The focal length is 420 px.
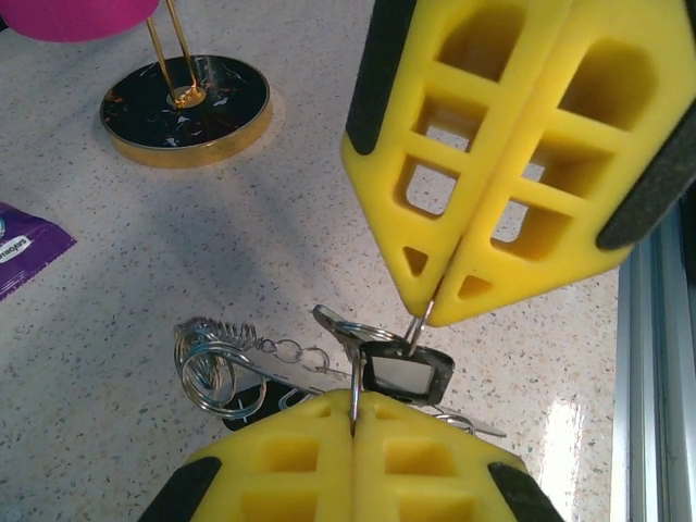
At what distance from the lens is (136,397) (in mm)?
247

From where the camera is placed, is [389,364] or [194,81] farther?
[194,81]

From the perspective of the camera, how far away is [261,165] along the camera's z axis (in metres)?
0.369

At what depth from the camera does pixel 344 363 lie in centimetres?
26.2

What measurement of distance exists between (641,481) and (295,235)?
260 mm

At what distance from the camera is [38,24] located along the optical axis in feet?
0.680

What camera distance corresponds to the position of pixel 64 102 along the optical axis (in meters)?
0.420

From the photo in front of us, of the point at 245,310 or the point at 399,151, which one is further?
the point at 245,310

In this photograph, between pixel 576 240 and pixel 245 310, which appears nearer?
pixel 576 240

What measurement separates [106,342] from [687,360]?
1.220ft

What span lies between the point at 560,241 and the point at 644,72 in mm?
26

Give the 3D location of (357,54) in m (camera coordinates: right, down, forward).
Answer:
(0.011, -0.235, 0.482)

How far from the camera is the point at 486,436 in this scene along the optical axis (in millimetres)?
237

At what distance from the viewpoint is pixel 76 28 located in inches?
8.37

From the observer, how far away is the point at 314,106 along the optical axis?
1.386 ft

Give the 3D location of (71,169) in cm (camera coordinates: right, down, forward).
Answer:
(-24.0, -7.9, 36.3)

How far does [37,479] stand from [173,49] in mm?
445
